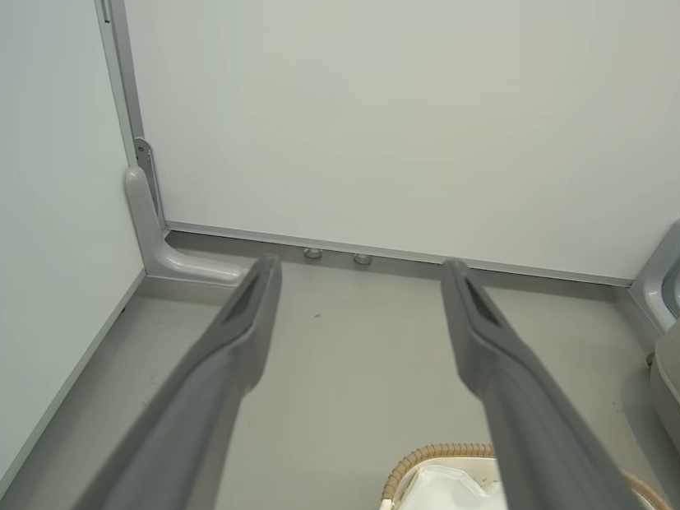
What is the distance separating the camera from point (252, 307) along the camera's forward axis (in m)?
0.098

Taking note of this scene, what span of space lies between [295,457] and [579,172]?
66.6 cm

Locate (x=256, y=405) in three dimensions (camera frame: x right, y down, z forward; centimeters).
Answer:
(-12.7, 23.1, 60.2)

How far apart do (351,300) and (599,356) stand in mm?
497

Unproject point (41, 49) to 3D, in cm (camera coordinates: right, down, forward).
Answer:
(-29.9, -20.6, 40.5)

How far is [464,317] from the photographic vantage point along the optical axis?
0.331 ft

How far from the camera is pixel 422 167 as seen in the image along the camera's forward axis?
0.710 m

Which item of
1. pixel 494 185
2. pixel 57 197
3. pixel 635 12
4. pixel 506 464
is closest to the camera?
pixel 506 464

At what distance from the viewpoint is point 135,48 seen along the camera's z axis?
631 mm

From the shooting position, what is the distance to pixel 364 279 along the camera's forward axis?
875mm

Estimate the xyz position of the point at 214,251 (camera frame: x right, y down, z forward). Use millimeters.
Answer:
(-273, -7, 881)

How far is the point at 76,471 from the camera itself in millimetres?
496

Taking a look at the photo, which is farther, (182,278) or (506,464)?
(182,278)

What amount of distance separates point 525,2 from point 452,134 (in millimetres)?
203

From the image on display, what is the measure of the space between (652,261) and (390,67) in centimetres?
64.9

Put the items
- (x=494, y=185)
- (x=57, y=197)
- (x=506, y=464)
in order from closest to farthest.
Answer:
(x=506, y=464)
(x=57, y=197)
(x=494, y=185)

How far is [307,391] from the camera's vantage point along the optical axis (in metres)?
0.633

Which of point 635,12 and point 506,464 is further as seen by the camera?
point 635,12

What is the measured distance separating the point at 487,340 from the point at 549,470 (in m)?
0.033

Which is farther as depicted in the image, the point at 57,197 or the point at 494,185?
the point at 494,185

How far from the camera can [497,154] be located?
2.256 ft

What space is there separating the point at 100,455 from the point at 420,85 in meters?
0.706

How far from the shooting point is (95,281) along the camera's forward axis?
55.1 centimetres
